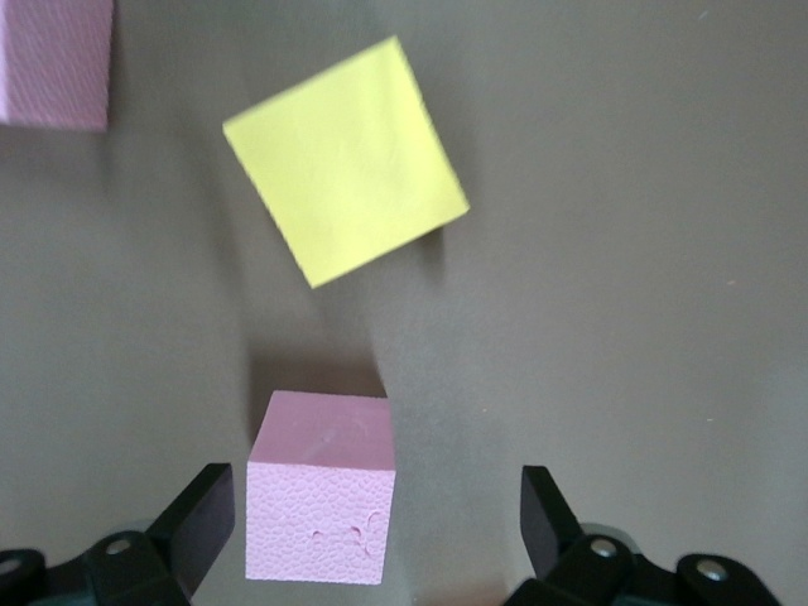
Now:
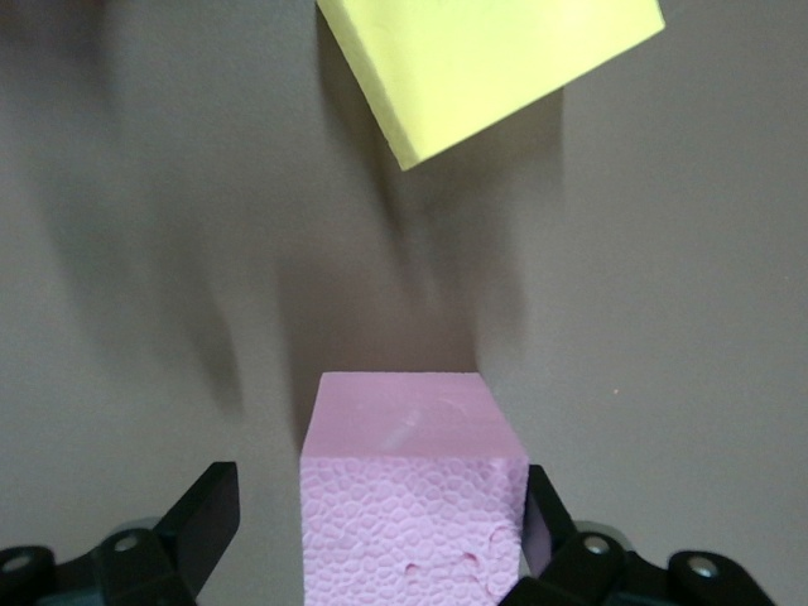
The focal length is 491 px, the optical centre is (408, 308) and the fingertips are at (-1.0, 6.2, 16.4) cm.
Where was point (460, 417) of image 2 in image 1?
[361, 436]
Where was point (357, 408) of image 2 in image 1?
[292, 425]
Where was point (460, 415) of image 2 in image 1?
[362, 435]
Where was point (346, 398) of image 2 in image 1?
[286, 415]
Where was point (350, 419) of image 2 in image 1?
[285, 434]
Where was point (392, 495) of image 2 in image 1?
[306, 488]
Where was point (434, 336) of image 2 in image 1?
[354, 369]
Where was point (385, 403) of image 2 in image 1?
[313, 421]
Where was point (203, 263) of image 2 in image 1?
[190, 321]
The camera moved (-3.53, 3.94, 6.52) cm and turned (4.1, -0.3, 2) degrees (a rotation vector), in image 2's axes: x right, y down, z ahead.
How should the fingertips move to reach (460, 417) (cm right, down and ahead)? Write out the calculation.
Match in image 1: (361, 436)
Lens distortion: small
Corrected for the turn = (361, 436) rotated by (-4.1, 0.3, -2) degrees = (368, 476)
Shift in x = 368 − 460 = -92 px
Pixels from centre = 368 − 408 = -40 px
Depth = (focal length × move right − pixels from centre × move ahead) ÷ shift = (491 × (-3.53) − (-40) × 6.52) ÷ (-92) = (-1733.23 − (-260.8)) ÷ (-92) = -1472.43 ÷ (-92) = 16.0 cm
Right of the camera = (x − centre x) × depth ÷ focal length = (460 − 408) × 16.0 ÷ 491 = 1.7 cm
Down from the camera = (y − centre y) × depth ÷ focal length = (417 − 308) × 16.0 ÷ 491 = 3.6 cm
From the fingertips = (right, down, depth) − fingertips = (1.7, 3.6, 16.0) − (-1.0, 6.2, 16.4) = (2.7, -2.6, -0.4) cm
Between the fingers? no
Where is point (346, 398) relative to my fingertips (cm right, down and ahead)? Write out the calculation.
Match in image 1: (286, 415)
Lens distortion: small
Corrected for the turn = (286, 415) rotated by (-4.1, 0.3, -2) degrees = (291, 457)
Shift in y = 457 − 398 = 59 px
Pixels from centre = 457 − 308 = 149 px
Depth = (focal length × move down − pixels from centre × move ahead) ÷ shift = (491 × 3.94 − 149 × 6.52) ÷ 59 = (1934.54 − 971.48) ÷ 59 = 963.06 ÷ 59 = 16.3 cm
Right of the camera = (x − centre x) × depth ÷ focal length = (346 − 408) × 16.3 ÷ 491 = -2.1 cm
Down from the camera = (y − centre y) × depth ÷ focal length = (398 − 308) × 16.3 ÷ 491 = 3.0 cm
From the fingertips = (right, down, depth) − fingertips = (-2.1, 3.0, 16.3) − (-1.0, 6.2, 16.4) = (-1.1, -3.2, -0.1) cm
Between the fingers? no
